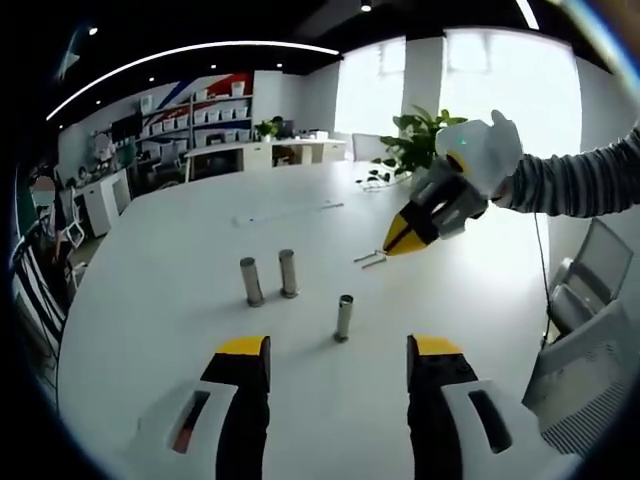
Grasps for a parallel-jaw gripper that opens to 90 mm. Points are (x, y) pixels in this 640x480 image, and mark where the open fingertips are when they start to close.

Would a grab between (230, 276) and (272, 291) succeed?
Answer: Yes

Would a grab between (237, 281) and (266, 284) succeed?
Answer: Yes

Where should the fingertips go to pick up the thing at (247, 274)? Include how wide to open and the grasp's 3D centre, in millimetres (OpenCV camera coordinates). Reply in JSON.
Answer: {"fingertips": [[235, 285], [267, 279]], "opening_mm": 41, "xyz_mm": [-101, 46, 244]}

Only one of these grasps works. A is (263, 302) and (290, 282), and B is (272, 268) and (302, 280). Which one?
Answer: B

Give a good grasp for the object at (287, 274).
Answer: [[272, 274], [303, 272]]

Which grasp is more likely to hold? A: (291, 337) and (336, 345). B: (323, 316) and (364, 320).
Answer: B

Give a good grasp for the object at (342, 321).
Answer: [[327, 316], [360, 321]]

